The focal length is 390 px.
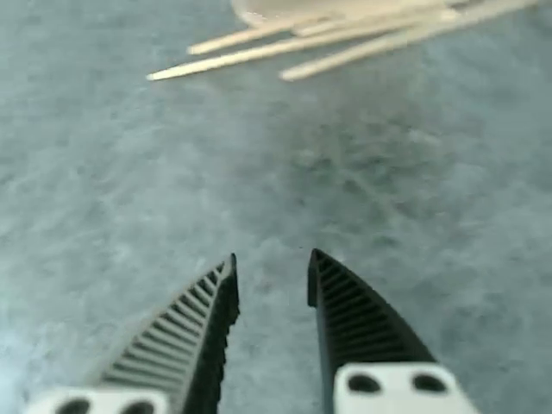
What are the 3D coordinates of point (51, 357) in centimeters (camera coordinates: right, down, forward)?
(-13.2, 8.6, 22.9)

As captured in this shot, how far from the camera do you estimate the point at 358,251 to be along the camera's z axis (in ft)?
0.692

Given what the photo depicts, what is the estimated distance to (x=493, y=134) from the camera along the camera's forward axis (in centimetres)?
20.5

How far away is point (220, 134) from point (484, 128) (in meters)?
0.143

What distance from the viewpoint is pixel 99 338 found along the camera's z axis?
0.225 m

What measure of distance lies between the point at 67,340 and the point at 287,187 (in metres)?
0.156

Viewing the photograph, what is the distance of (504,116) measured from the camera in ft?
0.673

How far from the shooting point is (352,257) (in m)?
0.211

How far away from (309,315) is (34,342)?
16.3 cm

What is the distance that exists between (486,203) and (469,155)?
27 millimetres

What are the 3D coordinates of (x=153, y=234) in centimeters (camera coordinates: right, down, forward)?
(-7.0, 1.4, 22.4)

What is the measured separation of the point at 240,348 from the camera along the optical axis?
0.217 meters

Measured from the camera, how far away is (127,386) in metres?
0.078

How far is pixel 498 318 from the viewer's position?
0.202 metres

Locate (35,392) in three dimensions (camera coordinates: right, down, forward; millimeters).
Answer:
(-141, 107, 228)

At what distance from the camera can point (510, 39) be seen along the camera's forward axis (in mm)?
206

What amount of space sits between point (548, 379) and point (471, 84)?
0.520 ft

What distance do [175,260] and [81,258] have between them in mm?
57
